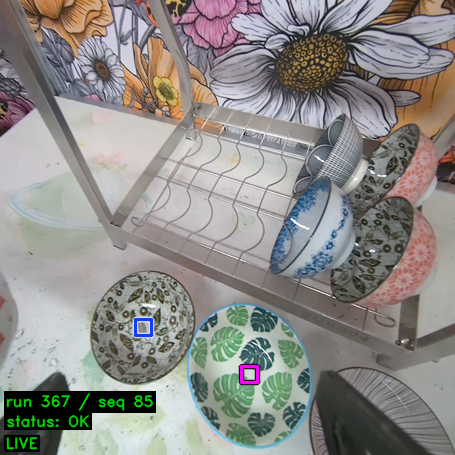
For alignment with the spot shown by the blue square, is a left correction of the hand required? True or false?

true

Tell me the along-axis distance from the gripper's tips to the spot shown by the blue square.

0.186 m

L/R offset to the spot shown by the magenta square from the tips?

right: 0.068 m

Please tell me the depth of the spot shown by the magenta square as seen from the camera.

0.292 m

